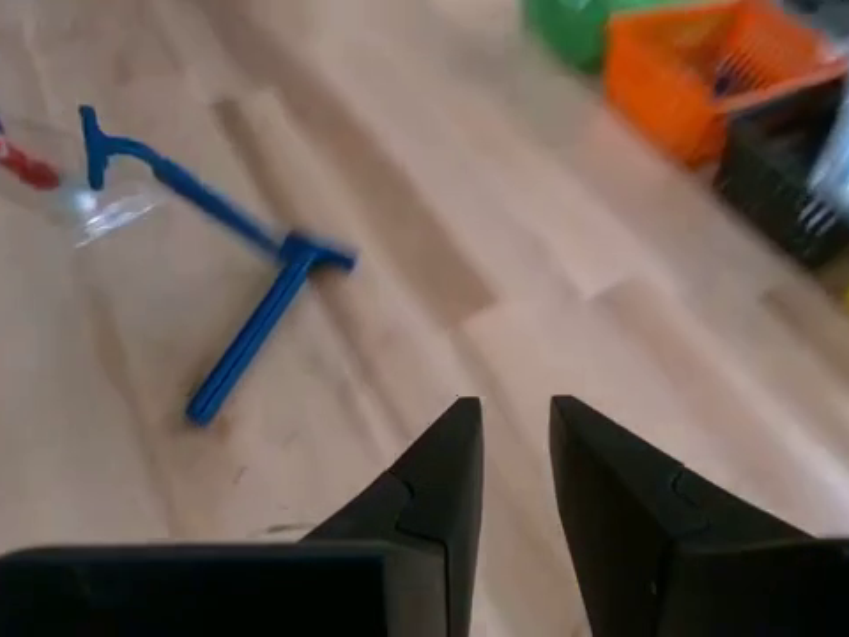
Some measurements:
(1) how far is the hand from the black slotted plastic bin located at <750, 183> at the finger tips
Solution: Around 312 mm
